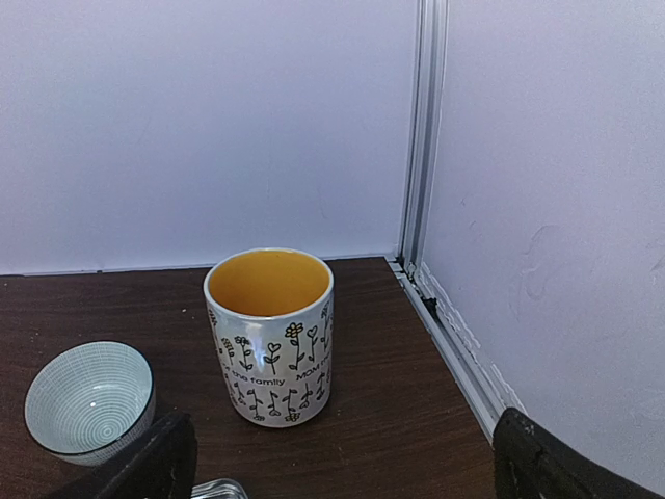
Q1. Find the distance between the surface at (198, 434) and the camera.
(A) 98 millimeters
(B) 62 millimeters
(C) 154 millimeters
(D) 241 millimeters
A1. (D)

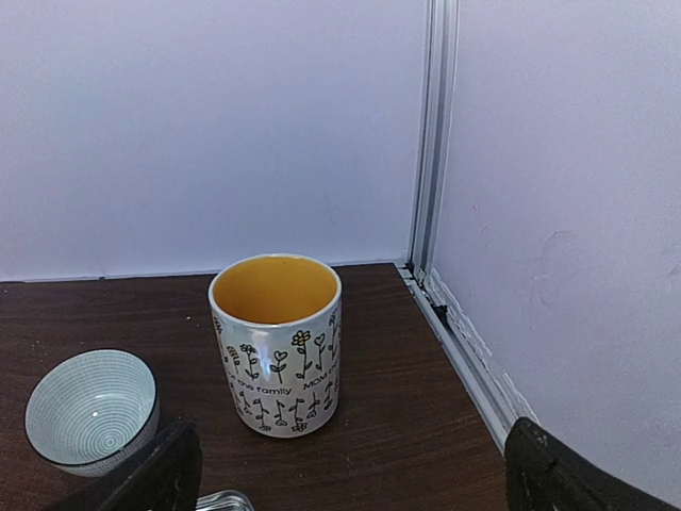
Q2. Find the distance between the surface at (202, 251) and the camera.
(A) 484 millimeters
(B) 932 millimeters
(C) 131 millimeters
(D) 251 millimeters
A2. (A)

